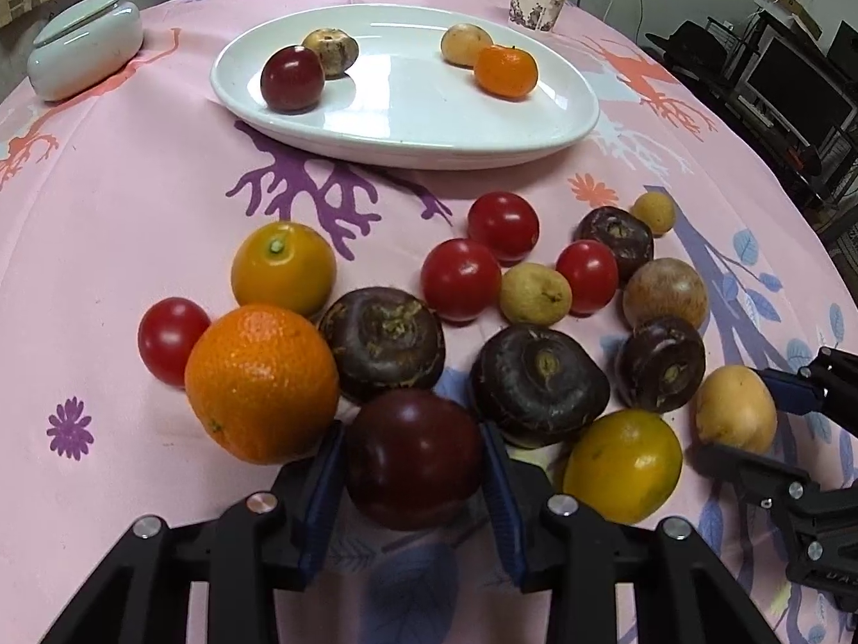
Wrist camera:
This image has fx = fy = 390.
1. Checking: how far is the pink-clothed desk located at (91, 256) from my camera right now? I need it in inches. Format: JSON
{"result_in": 5.6}
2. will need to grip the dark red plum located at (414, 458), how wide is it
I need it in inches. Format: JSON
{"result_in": 1.4}
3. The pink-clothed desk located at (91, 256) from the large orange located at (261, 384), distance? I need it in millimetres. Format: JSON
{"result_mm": 138}
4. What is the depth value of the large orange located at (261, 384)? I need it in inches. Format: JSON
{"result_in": 3.6}
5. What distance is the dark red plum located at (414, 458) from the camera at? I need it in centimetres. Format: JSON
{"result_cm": 9.1}
